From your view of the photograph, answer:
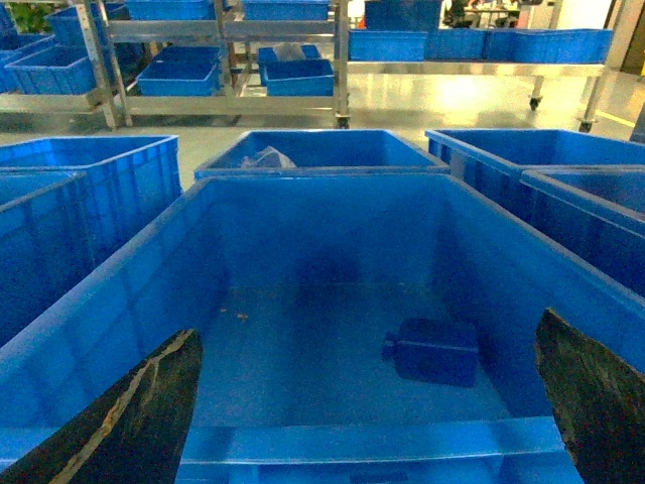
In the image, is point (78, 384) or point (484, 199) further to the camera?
point (484, 199)

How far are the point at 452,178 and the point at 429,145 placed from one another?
1.586ft

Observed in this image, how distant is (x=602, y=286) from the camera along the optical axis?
23.7 cm

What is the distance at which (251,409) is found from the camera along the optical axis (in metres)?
0.370

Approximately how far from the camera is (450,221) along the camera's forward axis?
1.589 feet

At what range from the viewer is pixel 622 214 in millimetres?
355

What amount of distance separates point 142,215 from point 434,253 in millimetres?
541

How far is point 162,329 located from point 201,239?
0.140 m

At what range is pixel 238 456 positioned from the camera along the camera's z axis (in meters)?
0.137

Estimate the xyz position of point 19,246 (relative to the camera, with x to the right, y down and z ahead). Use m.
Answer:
(-0.323, -0.004, 0.416)

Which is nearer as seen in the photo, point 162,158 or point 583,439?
point 583,439

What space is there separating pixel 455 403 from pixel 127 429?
34.5cm

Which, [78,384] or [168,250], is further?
[168,250]

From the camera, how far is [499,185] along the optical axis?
1.979 ft

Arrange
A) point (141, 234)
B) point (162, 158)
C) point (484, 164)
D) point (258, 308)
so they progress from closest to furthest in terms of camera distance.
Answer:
point (141, 234) → point (258, 308) → point (484, 164) → point (162, 158)

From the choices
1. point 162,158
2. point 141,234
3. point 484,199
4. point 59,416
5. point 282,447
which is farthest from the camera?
point 162,158

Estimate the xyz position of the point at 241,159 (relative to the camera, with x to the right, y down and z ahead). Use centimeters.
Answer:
(-17.2, -17.3, 76.9)

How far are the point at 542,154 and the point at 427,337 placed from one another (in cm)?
81.8

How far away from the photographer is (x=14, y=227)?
16.08 inches

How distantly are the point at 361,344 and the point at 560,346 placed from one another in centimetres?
37.1

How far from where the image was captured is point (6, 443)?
13.3 centimetres

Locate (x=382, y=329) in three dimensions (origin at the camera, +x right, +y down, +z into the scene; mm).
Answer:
(59, 92, 474)

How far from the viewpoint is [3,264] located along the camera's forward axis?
39.2 centimetres
